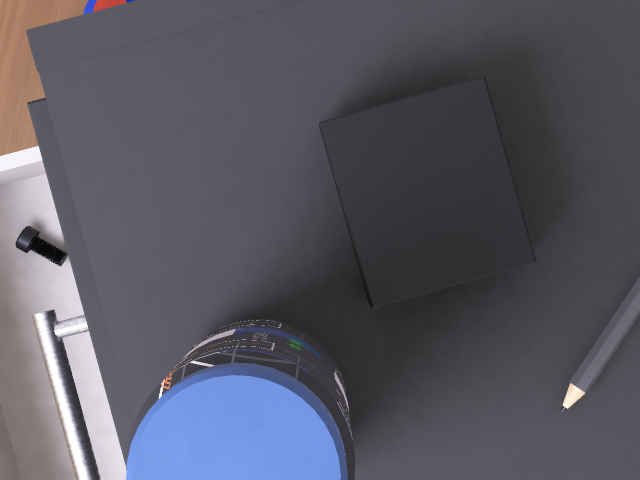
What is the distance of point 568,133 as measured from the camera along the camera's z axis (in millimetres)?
484

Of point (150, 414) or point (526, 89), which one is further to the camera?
point (526, 89)

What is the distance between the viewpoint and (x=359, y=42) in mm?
483

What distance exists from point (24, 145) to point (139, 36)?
2.349 ft

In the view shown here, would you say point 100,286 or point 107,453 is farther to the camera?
point 107,453

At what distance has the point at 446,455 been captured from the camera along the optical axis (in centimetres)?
48.7

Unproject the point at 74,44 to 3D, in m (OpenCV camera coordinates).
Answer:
(-0.098, -0.078, 0.482)

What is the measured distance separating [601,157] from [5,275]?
1.345 feet

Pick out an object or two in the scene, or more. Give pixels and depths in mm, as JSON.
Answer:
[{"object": "bolt", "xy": [39, 246], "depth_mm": 736}]

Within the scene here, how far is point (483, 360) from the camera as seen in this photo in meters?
0.486

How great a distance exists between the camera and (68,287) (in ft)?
2.459

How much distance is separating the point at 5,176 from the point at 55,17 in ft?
1.659

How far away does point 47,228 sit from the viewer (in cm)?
74.9

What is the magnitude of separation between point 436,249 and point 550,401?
85mm

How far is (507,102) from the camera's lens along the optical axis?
0.484 meters

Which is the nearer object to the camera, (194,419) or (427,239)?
(194,419)

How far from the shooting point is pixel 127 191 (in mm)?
485

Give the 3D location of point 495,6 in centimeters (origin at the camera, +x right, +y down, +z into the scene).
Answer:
(7.0, -9.3, 48.2)
